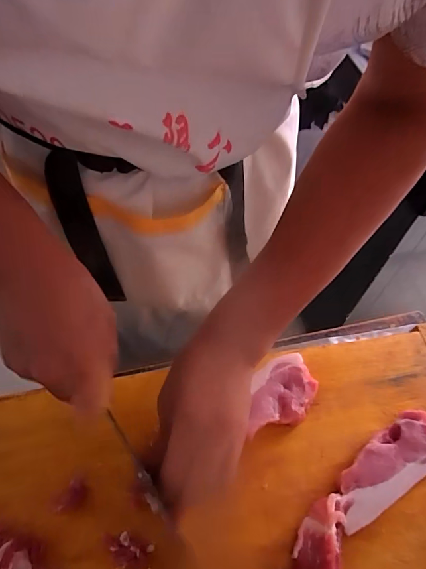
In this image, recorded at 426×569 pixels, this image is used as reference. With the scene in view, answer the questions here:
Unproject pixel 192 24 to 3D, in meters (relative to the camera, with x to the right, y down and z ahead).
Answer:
(-0.008, -0.102, 0.167)

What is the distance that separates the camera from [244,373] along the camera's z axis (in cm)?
34.1

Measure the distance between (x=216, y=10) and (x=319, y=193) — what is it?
20.6 cm

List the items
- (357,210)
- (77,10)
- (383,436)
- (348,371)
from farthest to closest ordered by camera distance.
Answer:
(348,371), (383,436), (357,210), (77,10)

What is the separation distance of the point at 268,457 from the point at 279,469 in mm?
15

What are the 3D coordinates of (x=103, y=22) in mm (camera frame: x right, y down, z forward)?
(-39, -93, 153)

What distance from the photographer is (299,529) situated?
0.324m

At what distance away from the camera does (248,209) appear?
451 millimetres

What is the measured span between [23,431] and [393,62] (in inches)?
17.31

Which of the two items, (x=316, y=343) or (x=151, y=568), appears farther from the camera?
(x=316, y=343)

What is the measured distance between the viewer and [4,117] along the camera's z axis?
1.060 feet

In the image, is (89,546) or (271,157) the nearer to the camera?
(89,546)

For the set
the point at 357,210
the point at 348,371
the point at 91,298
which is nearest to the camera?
the point at 91,298

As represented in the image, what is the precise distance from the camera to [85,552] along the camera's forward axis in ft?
1.010

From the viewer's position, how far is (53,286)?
10.98 inches

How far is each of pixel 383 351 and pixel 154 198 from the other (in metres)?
0.305

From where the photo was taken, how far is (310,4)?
0.163 meters

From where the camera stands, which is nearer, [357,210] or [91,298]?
[91,298]

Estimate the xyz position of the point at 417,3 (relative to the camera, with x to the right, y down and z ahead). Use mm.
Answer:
(108, -144, 213)

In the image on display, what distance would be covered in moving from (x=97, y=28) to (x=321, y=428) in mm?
371

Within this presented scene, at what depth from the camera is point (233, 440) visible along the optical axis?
0.303 metres

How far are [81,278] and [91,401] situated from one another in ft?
0.301

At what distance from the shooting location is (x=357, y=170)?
0.324m
